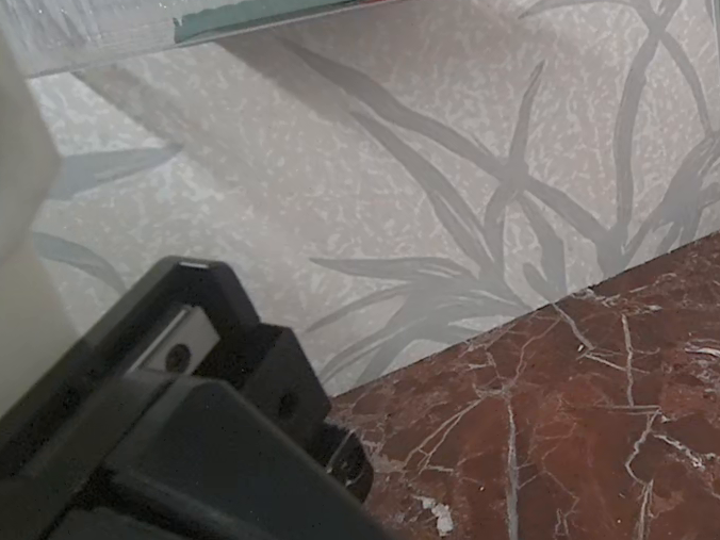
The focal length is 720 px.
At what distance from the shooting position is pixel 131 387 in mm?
141

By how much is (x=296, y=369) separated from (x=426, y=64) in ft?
1.950

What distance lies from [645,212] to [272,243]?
0.419 m

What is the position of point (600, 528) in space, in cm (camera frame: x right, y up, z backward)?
(16.5, -17.0, -47.4)

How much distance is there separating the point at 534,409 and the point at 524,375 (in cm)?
5.5

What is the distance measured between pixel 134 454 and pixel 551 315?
653mm

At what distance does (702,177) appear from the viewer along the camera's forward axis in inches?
31.78

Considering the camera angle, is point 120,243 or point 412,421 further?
point 120,243

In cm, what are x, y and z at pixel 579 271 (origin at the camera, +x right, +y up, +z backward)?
(26.0, -0.1, -82.4)

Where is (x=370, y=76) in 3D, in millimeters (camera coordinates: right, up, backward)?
(17, 174, -726)

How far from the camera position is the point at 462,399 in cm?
66.5

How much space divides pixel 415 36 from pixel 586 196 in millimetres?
250

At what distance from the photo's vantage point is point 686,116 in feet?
2.559

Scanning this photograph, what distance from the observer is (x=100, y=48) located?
60.7 centimetres

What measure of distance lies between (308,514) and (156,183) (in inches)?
25.47

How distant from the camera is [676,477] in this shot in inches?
18.94

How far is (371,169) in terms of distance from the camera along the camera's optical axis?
0.755 m

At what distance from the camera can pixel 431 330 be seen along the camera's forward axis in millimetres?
820

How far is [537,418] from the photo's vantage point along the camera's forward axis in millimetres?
604
